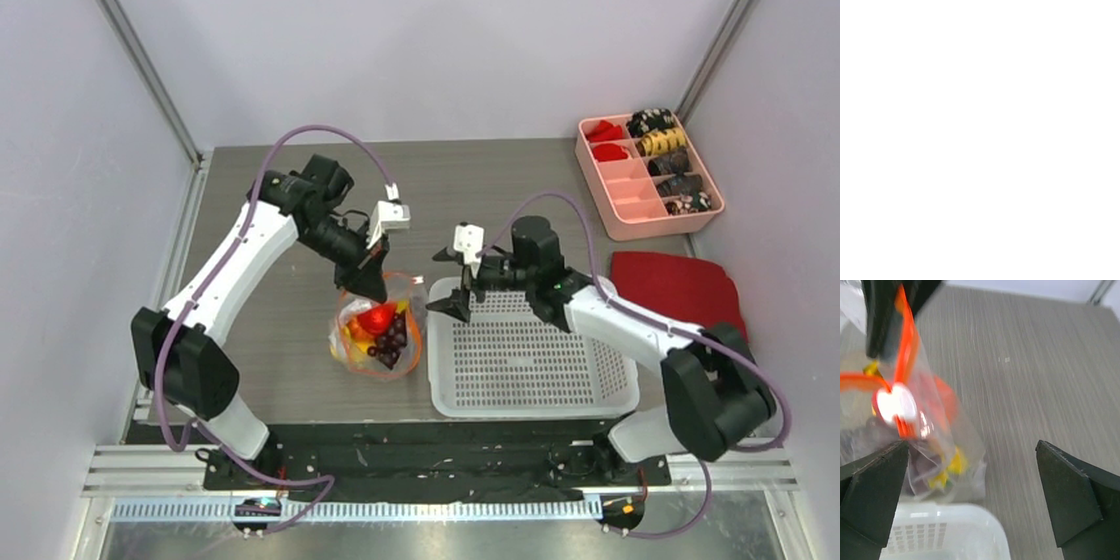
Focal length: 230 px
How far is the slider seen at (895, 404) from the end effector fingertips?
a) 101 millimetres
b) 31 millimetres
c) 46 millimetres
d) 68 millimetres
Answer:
d
